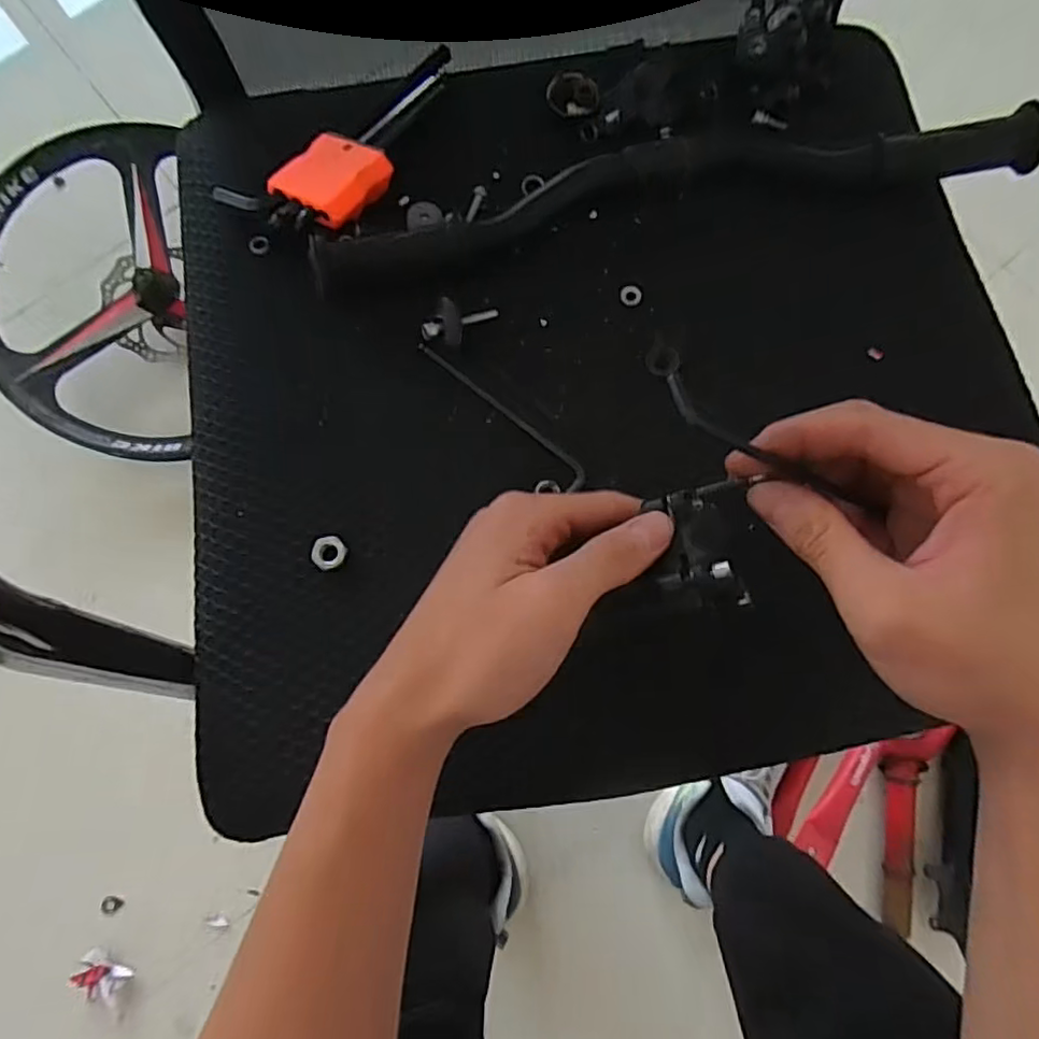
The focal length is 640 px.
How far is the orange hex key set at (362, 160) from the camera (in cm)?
38.1
